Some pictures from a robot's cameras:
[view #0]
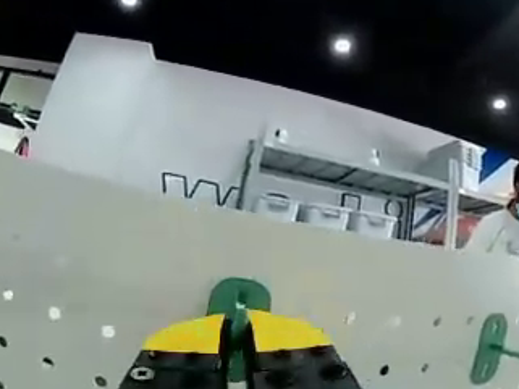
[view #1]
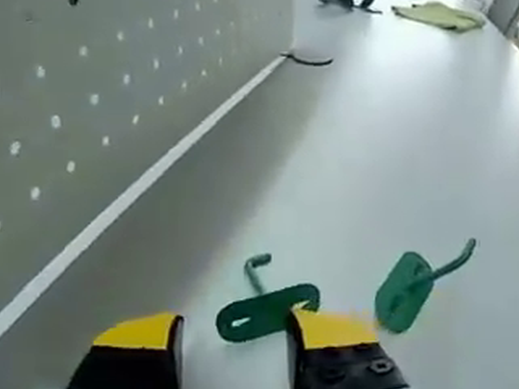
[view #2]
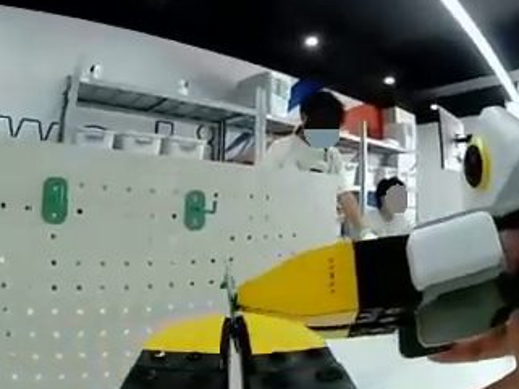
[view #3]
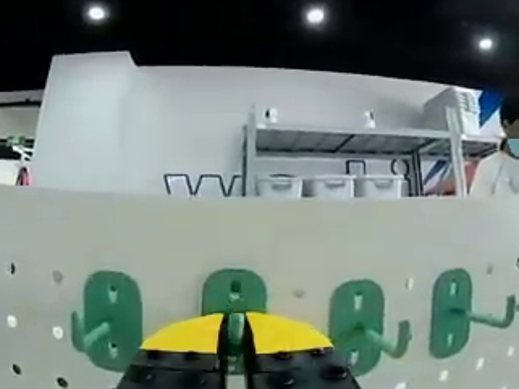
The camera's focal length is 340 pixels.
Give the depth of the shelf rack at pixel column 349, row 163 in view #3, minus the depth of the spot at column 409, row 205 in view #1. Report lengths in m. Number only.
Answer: 2.50
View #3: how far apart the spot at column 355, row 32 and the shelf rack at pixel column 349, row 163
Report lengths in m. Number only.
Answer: 1.12
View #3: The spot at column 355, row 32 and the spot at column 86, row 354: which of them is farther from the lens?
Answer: spot at column 355, row 32
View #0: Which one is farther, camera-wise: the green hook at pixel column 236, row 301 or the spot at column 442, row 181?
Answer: spot at column 442, row 181
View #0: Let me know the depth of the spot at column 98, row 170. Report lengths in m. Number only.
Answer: 2.24
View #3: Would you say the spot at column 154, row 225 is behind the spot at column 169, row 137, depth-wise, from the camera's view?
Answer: no
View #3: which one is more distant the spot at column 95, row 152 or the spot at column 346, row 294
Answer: spot at column 95, row 152
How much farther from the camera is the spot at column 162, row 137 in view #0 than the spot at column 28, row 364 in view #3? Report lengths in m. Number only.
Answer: 2.40
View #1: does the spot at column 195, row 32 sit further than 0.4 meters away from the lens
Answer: no
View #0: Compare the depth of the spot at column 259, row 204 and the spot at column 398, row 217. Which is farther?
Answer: spot at column 398, row 217
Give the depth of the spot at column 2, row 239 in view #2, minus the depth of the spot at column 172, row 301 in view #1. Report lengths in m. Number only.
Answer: 0.09
